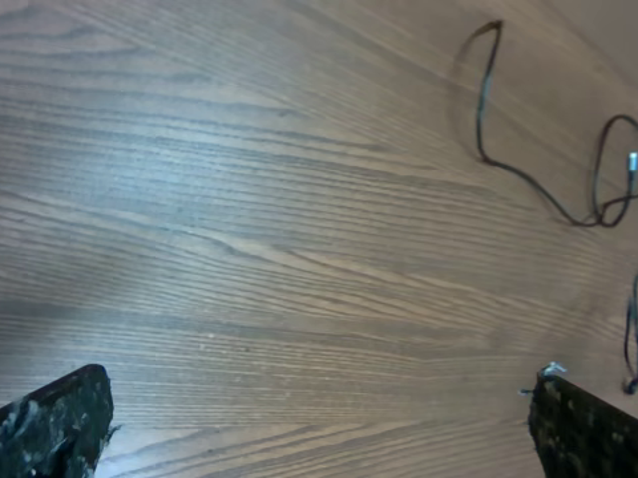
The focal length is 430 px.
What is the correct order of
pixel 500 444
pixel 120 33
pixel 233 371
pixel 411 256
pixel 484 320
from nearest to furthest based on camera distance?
pixel 120 33 → pixel 233 371 → pixel 411 256 → pixel 484 320 → pixel 500 444

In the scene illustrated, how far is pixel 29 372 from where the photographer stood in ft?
0.97

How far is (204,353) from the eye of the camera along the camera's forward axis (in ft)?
1.17

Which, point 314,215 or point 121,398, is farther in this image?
point 314,215

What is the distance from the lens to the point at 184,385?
0.35 metres

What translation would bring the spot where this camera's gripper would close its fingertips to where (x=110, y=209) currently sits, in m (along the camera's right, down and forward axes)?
(-0.151, -0.056, 0.219)

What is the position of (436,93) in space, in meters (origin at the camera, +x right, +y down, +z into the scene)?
(0.127, -0.158, 0.464)

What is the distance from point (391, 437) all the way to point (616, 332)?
1.607 feet

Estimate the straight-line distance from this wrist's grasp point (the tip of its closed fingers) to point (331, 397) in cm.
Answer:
35.4

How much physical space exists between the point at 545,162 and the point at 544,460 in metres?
0.57

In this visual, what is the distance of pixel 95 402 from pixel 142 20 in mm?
307

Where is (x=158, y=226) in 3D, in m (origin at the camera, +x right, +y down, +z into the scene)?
(-0.122, -0.010, 0.332)

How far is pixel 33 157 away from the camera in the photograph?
0.29 m

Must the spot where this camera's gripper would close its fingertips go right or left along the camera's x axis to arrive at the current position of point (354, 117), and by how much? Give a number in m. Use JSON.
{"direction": "right", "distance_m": 0.033}

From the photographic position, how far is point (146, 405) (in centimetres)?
33.8

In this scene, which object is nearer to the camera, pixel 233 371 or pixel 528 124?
pixel 233 371

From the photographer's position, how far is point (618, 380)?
2.403ft

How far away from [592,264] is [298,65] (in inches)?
21.85

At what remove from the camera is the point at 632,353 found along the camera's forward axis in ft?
2.45

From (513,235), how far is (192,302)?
411 mm

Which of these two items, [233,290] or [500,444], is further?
[500,444]

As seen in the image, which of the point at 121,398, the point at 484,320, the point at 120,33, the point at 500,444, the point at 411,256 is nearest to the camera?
the point at 120,33

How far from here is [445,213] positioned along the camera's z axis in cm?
48.5

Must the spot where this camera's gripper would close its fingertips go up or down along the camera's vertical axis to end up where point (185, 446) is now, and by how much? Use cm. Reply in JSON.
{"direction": "down", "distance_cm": 13.8}

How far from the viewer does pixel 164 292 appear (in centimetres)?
33.7

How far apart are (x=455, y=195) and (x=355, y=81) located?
0.580ft

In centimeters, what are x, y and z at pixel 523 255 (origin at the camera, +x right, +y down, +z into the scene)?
(27.0, 2.2, 56.4)
